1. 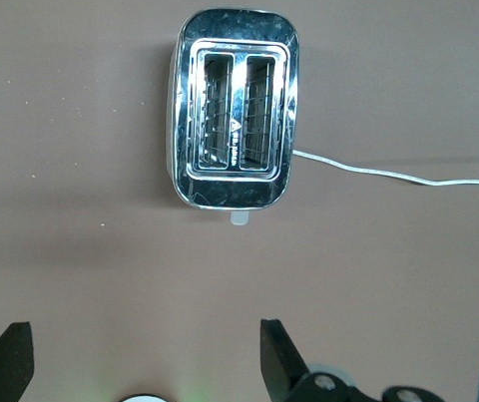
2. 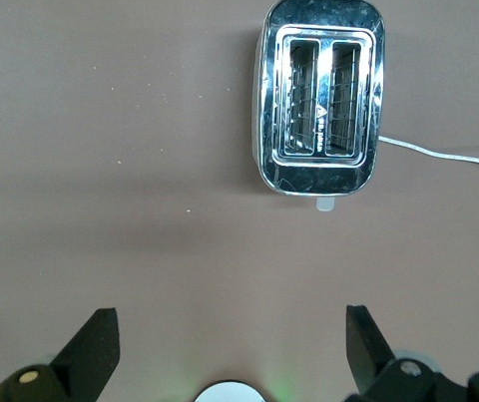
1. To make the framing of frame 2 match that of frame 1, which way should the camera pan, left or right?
right
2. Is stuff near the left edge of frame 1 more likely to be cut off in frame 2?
no
